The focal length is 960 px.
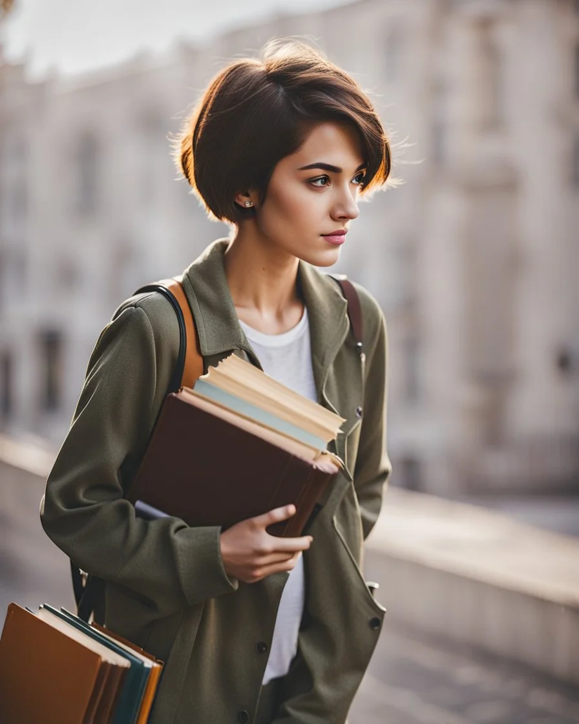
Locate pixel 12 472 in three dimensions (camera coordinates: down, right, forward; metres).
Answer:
(0.96, -2.39, 8.34)

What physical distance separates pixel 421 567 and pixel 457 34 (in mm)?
25655

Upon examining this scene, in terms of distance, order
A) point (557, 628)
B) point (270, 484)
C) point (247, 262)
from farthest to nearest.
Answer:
point (557, 628) > point (247, 262) > point (270, 484)

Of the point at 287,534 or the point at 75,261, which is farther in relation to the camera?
the point at 75,261

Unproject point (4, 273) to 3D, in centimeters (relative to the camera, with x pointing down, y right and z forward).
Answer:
(-275, -886, 3003)

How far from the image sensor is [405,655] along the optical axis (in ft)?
15.2

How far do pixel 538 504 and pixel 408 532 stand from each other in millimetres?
24250

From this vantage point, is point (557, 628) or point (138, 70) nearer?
point (557, 628)

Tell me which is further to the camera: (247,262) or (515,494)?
(515,494)

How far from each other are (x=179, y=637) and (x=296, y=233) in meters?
0.78

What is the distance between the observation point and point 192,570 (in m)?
1.69

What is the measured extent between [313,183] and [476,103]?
28.1 meters

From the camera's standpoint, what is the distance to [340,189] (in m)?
1.81

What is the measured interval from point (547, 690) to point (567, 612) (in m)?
0.36

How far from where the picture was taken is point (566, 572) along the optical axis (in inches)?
190

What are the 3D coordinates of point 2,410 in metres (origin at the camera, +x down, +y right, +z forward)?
(1.53, -9.01, 30.25)

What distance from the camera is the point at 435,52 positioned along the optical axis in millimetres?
27594

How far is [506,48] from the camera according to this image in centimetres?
2806

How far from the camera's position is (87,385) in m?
1.79

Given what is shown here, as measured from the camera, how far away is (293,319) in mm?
2014

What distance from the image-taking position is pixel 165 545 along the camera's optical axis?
1.69 metres

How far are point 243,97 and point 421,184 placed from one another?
2694 cm

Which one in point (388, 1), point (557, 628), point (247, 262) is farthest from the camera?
point (388, 1)
